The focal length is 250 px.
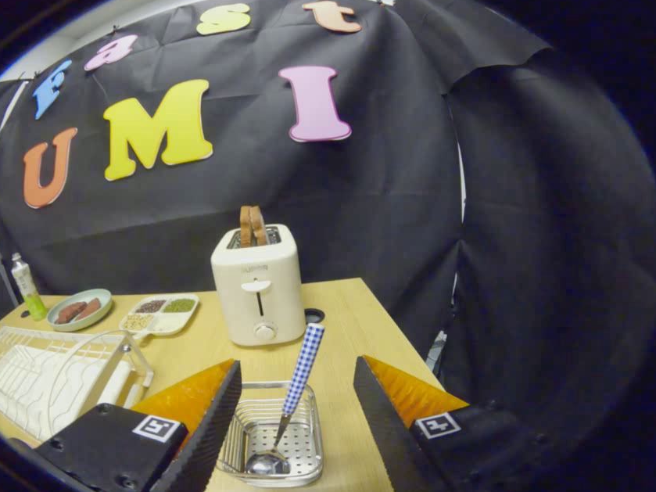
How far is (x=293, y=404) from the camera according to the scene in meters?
0.156

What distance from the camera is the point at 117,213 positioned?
520mm

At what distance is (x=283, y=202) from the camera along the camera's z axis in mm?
631

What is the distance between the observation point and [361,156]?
646mm

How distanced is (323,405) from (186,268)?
21.55 inches

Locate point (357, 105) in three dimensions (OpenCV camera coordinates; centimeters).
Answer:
(9.8, -45.7, 60.7)

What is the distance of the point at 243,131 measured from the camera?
22.25 inches

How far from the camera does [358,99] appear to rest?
0.602 m

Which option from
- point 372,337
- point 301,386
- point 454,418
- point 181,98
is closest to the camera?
point 454,418

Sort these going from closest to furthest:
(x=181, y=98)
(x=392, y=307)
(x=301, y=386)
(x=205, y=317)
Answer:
1. (x=301, y=386)
2. (x=205, y=317)
3. (x=181, y=98)
4. (x=392, y=307)

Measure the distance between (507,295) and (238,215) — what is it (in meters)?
0.750

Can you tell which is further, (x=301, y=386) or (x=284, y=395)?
(x=284, y=395)

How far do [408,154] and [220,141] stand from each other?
1.690 ft

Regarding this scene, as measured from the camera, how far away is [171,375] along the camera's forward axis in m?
0.263

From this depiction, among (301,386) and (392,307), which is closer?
(301,386)

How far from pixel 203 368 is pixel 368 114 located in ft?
2.551

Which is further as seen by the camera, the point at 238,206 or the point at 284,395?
the point at 238,206

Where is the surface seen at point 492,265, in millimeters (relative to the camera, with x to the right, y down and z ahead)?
(464, 50, 589)

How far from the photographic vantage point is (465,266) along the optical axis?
2.335 ft

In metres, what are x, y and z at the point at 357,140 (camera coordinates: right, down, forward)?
(0.089, -0.332, 0.633)

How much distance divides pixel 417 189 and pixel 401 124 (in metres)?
0.229

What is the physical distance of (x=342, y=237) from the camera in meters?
0.687

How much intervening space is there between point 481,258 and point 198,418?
762 millimetres
